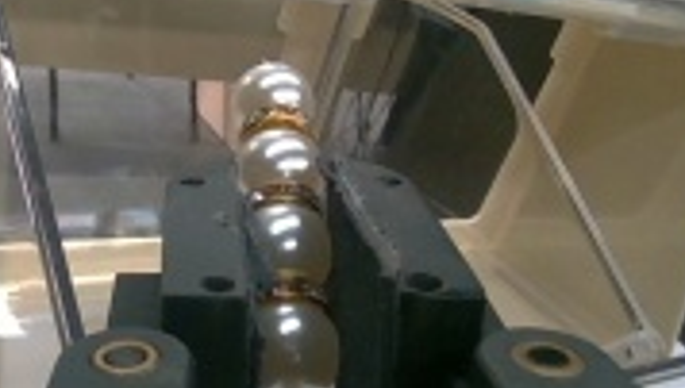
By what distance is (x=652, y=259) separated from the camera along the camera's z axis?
1.048 ft

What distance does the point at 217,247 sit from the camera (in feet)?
0.290

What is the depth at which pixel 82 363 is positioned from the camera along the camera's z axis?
7.0cm

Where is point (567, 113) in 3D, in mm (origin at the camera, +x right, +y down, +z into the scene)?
(85, -31, 346)

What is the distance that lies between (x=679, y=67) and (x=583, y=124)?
41mm

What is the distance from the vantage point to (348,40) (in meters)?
0.253

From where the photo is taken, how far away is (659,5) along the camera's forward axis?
23.5cm

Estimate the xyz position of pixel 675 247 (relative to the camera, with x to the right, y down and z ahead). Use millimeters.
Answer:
(113, 19, 313)

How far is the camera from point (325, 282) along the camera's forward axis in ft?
0.330

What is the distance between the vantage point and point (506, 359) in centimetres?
7.6

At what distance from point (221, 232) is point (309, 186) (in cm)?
2.1

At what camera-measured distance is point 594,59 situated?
335mm
